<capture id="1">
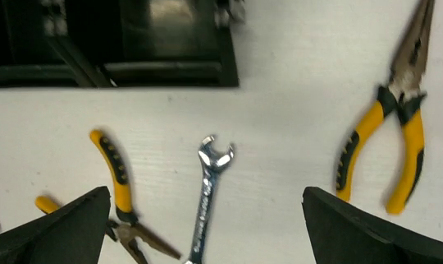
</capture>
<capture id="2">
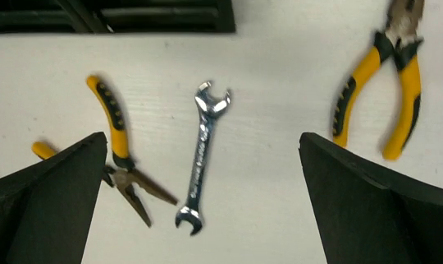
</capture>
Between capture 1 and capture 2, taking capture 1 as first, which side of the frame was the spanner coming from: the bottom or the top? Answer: the bottom
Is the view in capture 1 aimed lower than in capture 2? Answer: no
